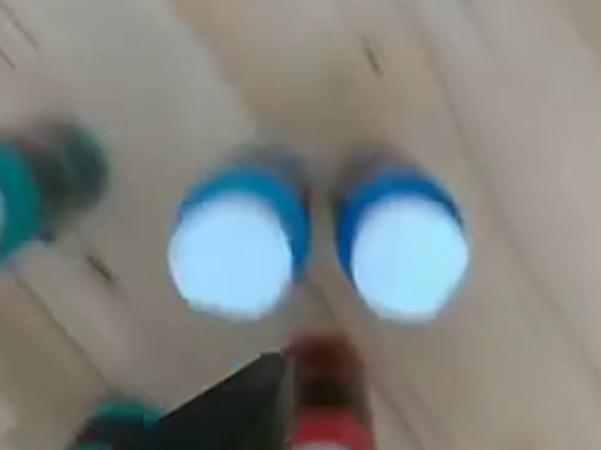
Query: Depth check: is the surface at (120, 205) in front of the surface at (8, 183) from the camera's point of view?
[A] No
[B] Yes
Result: A
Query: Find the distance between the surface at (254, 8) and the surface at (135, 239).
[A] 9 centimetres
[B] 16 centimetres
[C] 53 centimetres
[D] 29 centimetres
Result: A
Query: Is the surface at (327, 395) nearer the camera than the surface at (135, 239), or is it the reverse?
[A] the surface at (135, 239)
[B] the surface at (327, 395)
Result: B
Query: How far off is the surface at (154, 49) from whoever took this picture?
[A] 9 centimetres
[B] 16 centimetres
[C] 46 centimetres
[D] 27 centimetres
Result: D
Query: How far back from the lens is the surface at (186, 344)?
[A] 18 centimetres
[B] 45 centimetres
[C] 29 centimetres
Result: C
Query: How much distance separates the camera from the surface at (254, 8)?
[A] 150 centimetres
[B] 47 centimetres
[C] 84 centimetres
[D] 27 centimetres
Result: D
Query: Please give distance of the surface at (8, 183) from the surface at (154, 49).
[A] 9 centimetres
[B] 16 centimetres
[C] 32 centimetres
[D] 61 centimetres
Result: A
